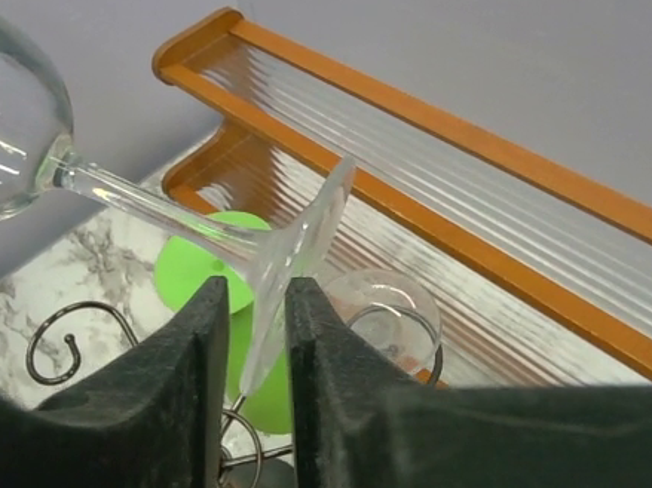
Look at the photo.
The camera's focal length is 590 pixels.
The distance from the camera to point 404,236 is 75.3 cm.
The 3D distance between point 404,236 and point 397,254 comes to 2.8 cm.
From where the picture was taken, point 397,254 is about 73.9 cm away.
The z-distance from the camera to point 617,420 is 3.5 cm.
